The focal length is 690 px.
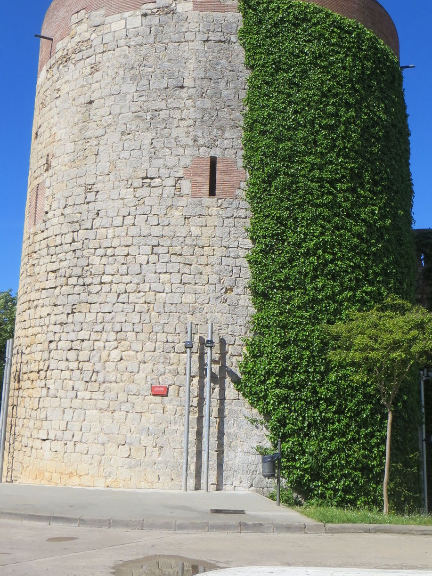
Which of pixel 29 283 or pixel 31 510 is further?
pixel 29 283

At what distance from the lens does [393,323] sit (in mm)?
12001

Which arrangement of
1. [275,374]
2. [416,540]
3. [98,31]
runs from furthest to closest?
[98,31]
[275,374]
[416,540]

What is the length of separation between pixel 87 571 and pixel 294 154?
1026 cm

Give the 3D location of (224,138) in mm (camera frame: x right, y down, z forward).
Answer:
(189, -3337, 15189)

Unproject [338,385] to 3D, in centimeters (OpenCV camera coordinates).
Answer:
(247, 197, 1395)

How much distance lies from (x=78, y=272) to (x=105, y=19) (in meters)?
6.24

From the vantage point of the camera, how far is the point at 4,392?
54.8 ft

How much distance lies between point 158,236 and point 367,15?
7.81m

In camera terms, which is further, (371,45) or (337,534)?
(371,45)

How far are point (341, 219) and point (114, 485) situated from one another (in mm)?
7260

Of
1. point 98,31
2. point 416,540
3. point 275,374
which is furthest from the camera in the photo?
point 98,31

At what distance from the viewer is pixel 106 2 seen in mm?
16519

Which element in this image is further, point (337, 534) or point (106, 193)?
point (106, 193)

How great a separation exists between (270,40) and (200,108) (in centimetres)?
228

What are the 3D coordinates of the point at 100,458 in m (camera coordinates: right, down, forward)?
(-2.35, 3.47, 14.34)

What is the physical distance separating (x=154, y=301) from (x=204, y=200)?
8.02 feet

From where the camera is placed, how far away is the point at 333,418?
45.5 feet

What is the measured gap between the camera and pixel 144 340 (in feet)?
47.7

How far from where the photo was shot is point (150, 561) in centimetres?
732

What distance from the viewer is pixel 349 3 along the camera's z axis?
53.8ft

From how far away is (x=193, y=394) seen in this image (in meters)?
14.3

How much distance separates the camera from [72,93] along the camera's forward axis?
16567 mm
